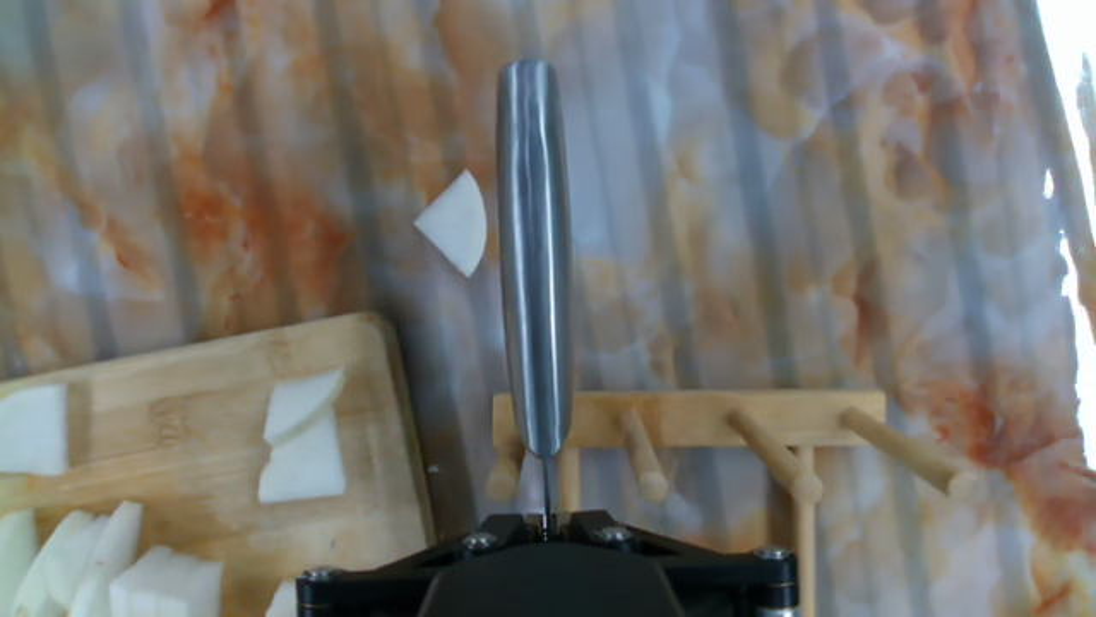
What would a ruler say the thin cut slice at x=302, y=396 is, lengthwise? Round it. 3 centimeters.
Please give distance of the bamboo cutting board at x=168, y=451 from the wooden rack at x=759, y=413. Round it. 24 centimeters.
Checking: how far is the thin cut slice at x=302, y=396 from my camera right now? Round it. 30 centimeters.
